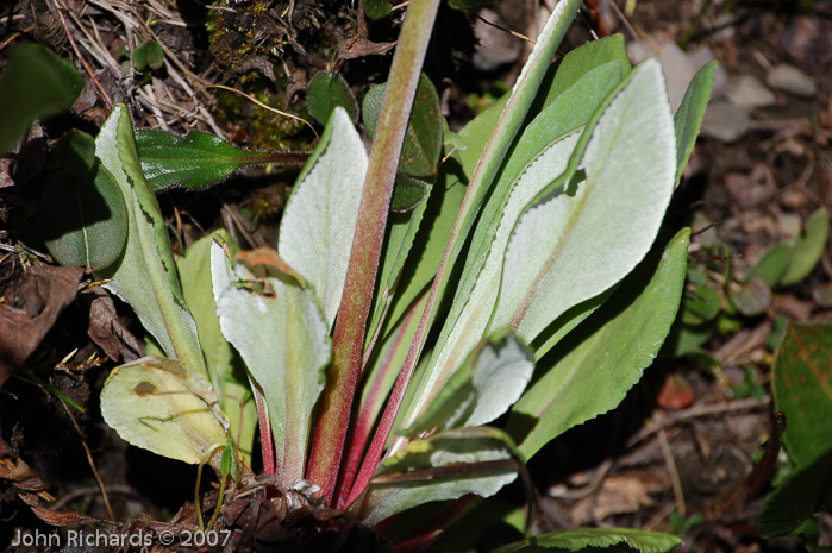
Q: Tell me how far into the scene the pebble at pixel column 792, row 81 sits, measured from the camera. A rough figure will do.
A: 0.38 m
